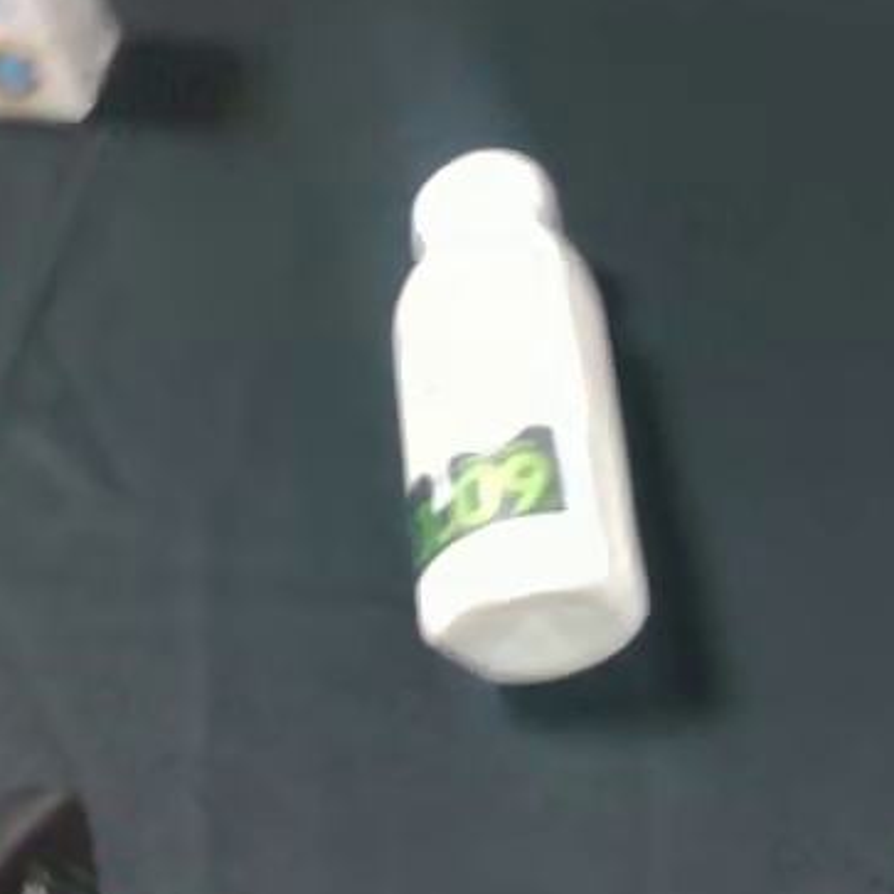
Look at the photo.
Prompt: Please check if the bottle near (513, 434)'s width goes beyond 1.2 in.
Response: yep

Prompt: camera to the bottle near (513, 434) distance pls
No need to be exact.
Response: 15 in

